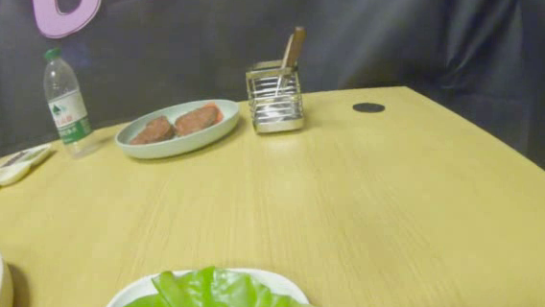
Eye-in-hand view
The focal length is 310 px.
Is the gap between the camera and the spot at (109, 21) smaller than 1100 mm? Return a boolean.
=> True
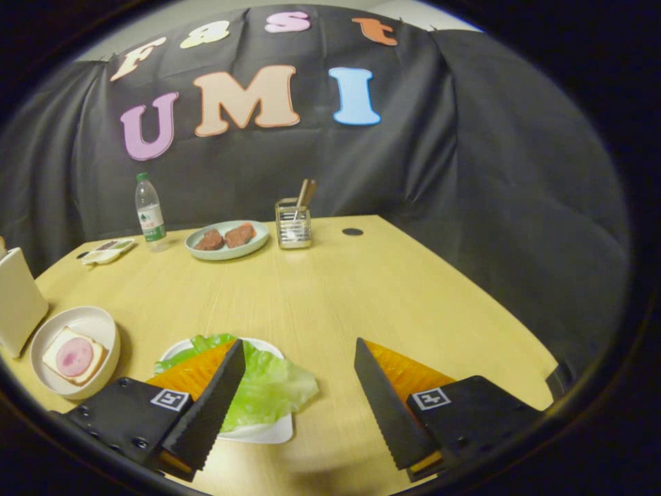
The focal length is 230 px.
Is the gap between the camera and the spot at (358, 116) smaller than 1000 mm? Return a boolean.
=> True
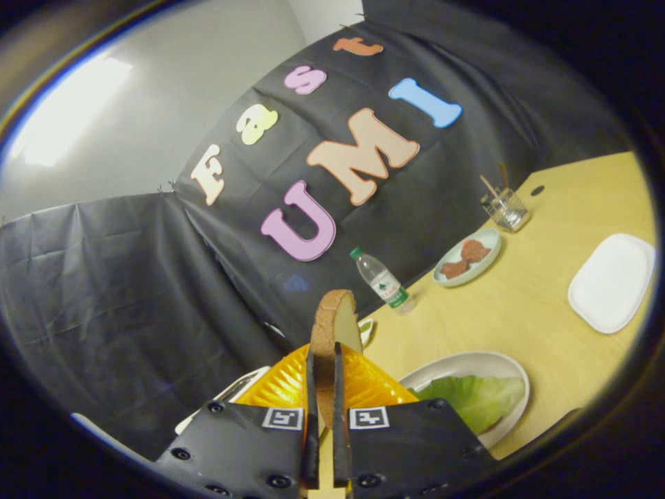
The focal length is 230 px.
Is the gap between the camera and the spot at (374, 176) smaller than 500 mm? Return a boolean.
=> False
